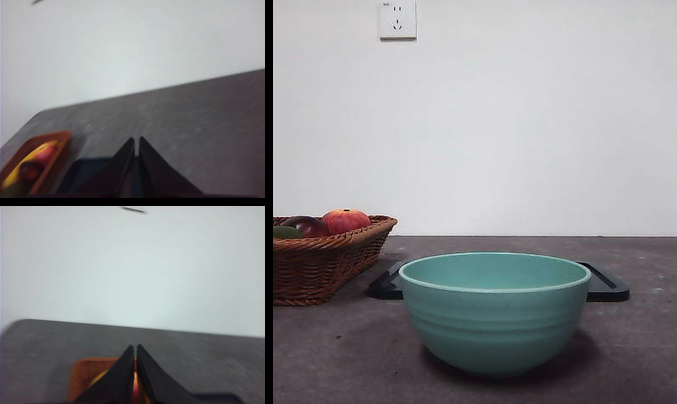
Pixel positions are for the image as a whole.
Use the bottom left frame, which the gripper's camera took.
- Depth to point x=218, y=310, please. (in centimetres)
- Approx. 89 centimetres.
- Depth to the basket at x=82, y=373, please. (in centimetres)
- Approx. 50 centimetres.
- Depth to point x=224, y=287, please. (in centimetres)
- Approx. 85 centimetres.
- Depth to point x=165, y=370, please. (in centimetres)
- Approx. 62 centimetres.
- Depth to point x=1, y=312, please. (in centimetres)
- Approx. 72 centimetres.
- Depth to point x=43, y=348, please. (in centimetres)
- Approx. 62 centimetres.
